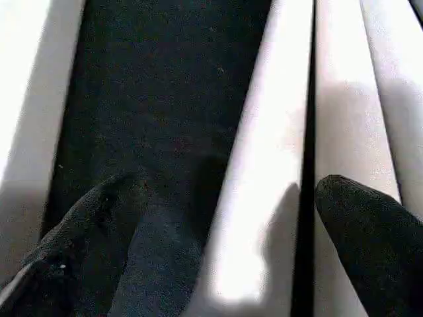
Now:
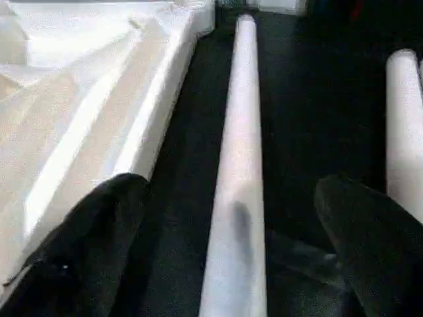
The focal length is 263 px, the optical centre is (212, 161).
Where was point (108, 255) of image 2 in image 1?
on the gripper
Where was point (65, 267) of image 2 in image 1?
on the gripper
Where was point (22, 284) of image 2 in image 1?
on the gripper
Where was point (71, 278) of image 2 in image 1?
on the gripper
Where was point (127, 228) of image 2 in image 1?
on the gripper
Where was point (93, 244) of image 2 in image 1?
on the gripper
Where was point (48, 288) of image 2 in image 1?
on the gripper
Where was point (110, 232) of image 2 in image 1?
on the gripper
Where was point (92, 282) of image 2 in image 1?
on the gripper
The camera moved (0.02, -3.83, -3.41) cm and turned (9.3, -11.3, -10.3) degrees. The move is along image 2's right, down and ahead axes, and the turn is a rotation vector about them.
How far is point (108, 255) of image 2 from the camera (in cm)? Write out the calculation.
Match in image 1: it moves with the camera, so can't triangulate
Depth by eye ≈ 6.9 cm
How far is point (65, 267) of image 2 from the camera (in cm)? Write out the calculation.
Match in image 1: it moves with the camera, so can't triangulate
Depth by eye ≈ 5.5 cm
